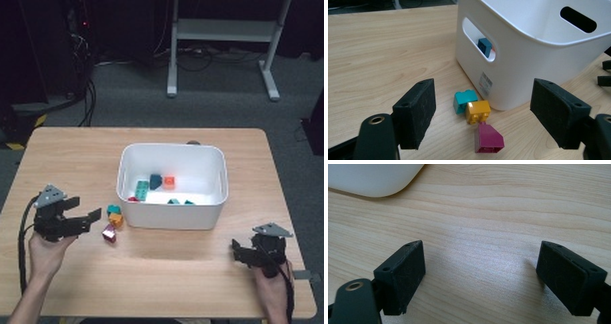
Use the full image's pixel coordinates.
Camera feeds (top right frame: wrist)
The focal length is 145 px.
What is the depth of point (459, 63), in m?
0.28
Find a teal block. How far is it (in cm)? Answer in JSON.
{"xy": [463, 100], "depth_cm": 21.3}
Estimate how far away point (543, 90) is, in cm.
8.6
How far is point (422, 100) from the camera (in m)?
0.08
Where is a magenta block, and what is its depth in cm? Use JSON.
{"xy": [488, 138], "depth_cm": 18.3}
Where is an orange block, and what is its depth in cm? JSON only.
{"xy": [479, 110], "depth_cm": 20.6}
